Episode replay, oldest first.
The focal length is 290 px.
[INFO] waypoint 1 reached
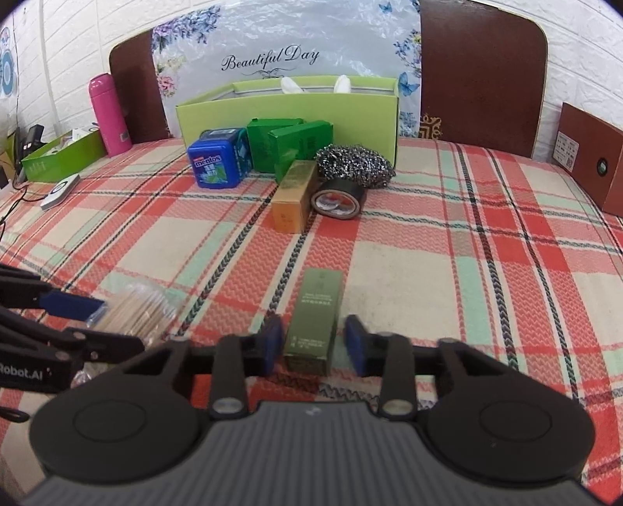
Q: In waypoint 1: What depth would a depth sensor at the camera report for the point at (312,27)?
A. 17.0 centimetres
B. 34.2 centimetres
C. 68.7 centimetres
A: B.
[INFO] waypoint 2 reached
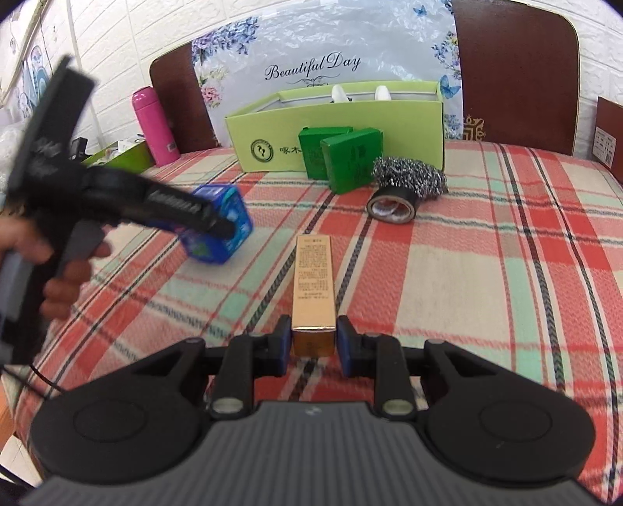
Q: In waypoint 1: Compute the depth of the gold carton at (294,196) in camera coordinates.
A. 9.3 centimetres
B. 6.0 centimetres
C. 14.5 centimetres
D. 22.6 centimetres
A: D.
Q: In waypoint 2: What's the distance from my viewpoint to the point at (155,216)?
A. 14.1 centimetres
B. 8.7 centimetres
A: A.
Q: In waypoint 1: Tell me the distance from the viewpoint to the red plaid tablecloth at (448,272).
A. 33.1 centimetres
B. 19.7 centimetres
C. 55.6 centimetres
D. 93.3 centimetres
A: B.
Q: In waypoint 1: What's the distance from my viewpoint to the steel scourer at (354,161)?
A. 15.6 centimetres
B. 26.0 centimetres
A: B.
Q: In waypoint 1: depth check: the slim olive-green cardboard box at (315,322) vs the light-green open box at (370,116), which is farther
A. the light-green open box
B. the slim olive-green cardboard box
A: A.
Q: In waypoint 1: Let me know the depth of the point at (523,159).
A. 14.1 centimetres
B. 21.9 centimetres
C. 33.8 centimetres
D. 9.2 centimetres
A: C.
